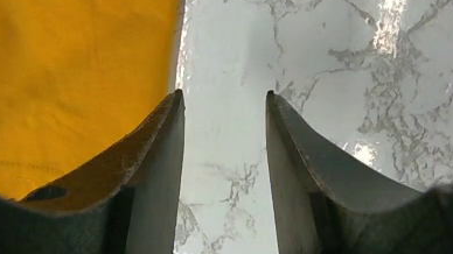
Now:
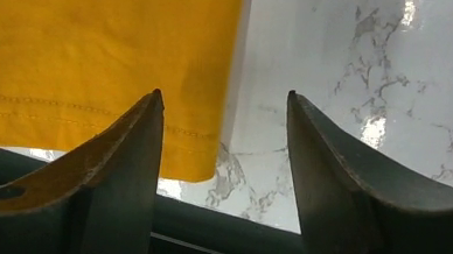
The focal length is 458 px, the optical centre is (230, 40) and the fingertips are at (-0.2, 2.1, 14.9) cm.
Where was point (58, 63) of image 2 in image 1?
[20, 131]
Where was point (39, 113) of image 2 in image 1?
[3, 173]
